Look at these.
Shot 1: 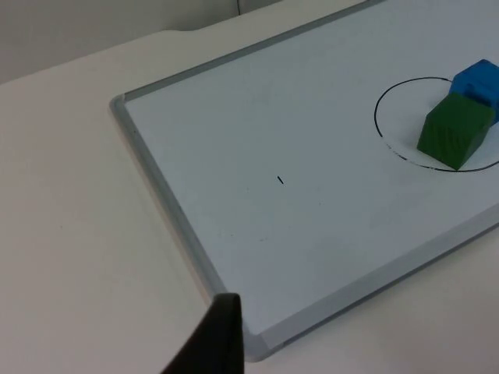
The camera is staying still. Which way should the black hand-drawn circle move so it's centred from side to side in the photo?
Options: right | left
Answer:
left
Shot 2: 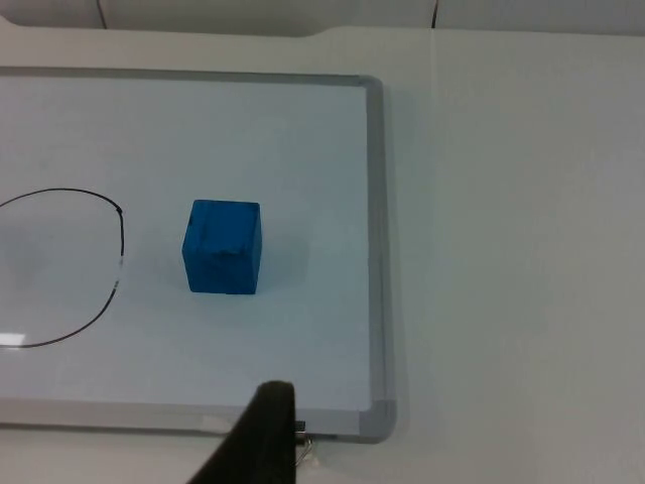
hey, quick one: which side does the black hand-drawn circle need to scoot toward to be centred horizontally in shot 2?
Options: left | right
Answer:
right
